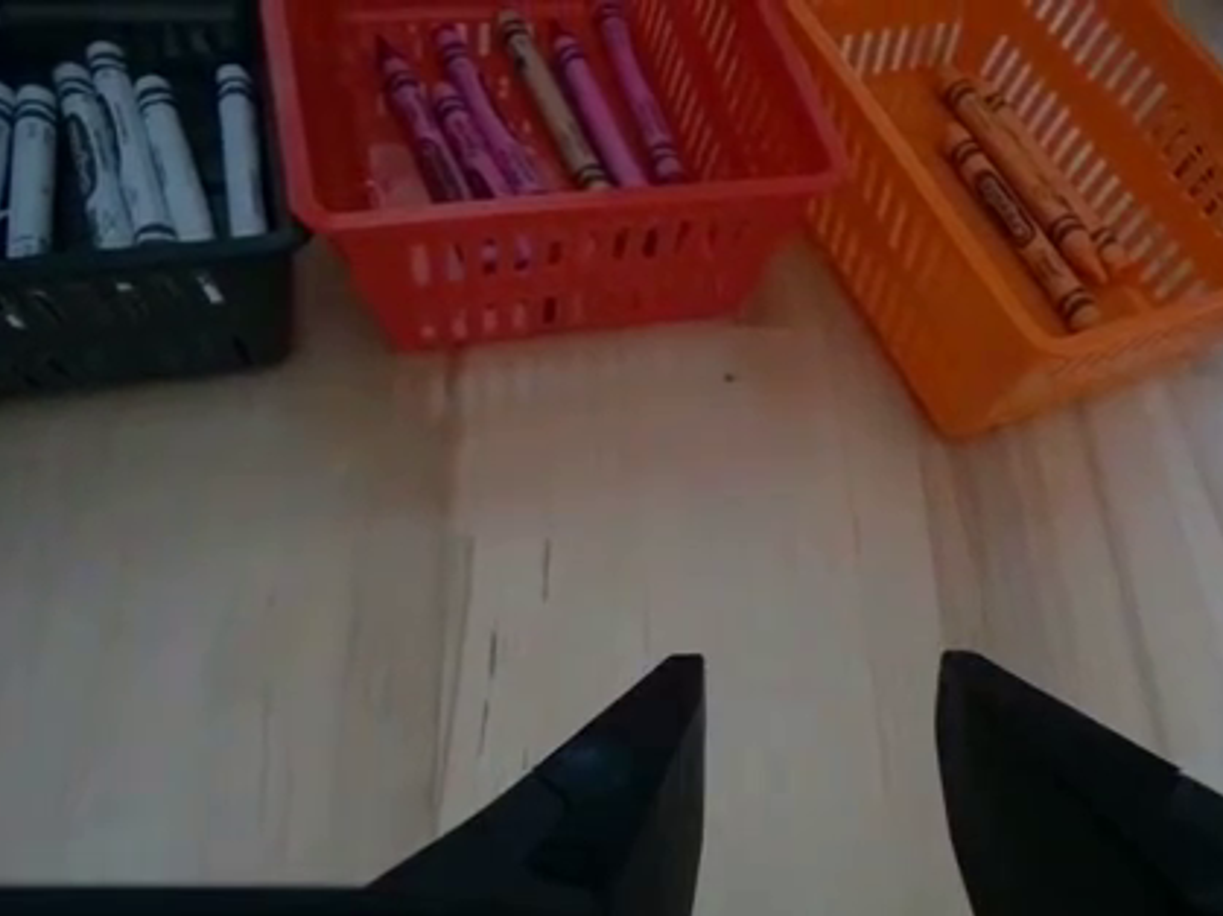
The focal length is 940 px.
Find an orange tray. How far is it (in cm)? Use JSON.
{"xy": [1090, 158], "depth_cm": 29.0}
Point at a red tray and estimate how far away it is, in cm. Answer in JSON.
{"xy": [535, 147], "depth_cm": 26.4}
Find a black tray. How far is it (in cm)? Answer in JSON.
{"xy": [39, 205], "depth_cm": 21.8}
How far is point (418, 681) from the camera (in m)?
0.192
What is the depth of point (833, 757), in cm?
20.1
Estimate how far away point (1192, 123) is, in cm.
26.2
